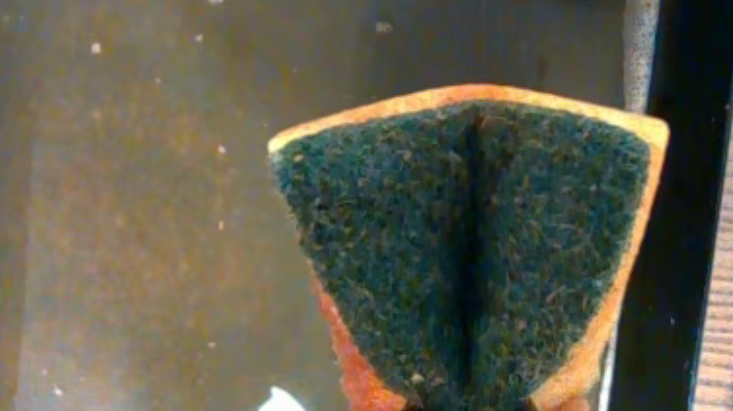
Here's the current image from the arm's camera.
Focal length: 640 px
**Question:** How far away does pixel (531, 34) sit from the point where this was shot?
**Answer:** about 159 millimeters

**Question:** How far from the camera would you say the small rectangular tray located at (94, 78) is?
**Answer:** about 171 millimeters

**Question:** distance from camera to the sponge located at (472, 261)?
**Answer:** about 89 millimeters

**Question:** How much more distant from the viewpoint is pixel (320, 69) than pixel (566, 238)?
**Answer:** about 81 millimeters

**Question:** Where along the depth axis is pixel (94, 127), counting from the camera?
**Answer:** about 172 millimeters

